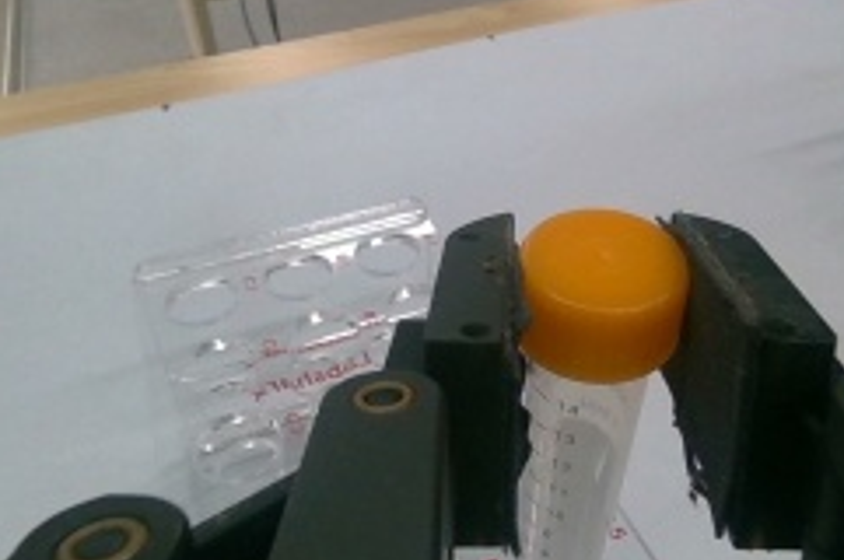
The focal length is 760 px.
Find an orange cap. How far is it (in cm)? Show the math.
Position in the image: (604, 271)
Endpoints: (527, 295), (684, 295)
Size in pixels = 684 − 527 = 157 px
Real size ≈ 1.9 cm
Depth = focal length × real size / size in pixels = 760 × 1.9 / 157 = 9.2 cm
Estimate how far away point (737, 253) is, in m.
0.095
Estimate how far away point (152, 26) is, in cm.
225.3
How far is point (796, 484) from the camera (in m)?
0.081
